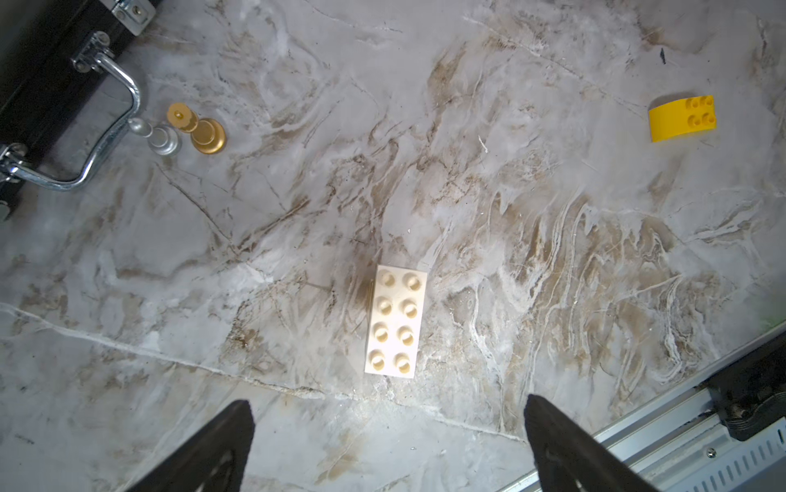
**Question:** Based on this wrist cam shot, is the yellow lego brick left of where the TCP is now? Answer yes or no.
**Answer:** no

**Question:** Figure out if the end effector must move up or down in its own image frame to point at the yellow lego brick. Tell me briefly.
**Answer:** Direction: up.

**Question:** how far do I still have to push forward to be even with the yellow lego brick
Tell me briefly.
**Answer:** About 0.242 m along the axis.

